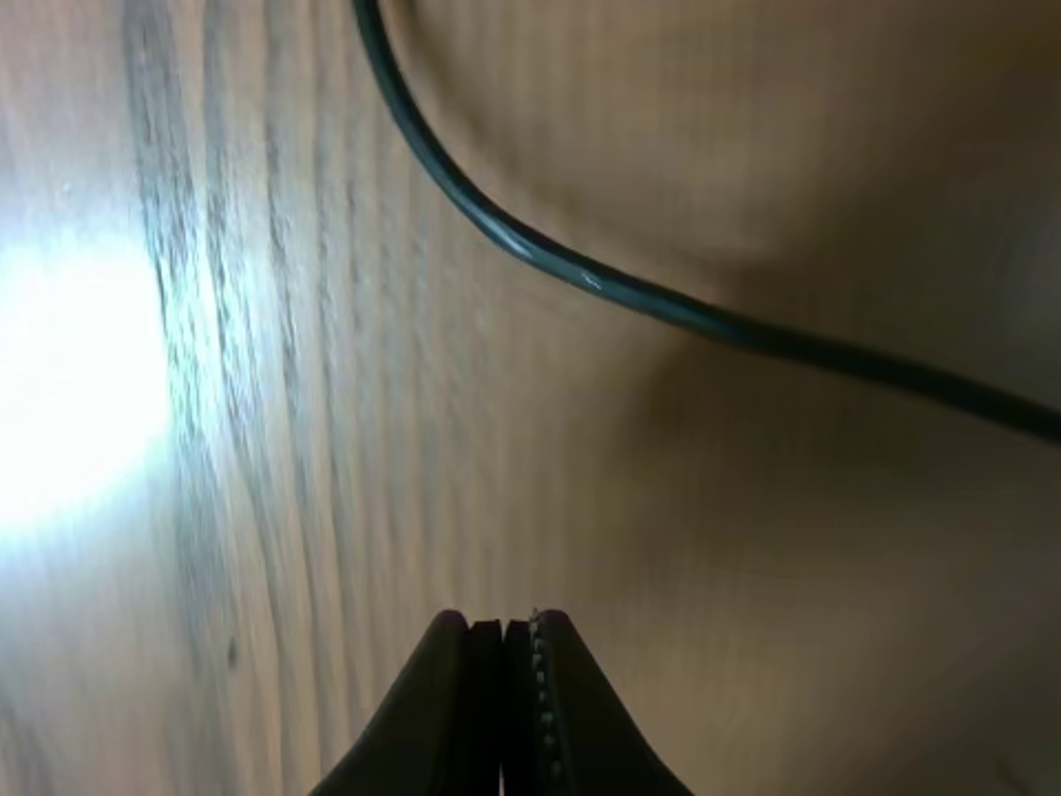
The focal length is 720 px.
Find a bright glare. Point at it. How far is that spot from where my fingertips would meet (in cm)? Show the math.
Where the fingertips would meet: at (495, 652), depth ~ 9.5 cm
Bright glare: at (43, 390), depth ~ 13.4 cm
Forward = object depth - fingertip depth = 13.4 - 9.5 = 3.9 cm
Right of the fingertips ~ -8.6 cm
Down from the fingertips ~ -3.5 cm
Distance = sqrt(forward**2 + right**2 + down**2) = sqrt(3.9**2 + (-8.6)**2 + (-3.5)**2) = 10.1 cm
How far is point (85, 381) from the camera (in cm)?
13.4
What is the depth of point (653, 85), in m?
0.124
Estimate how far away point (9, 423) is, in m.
0.136
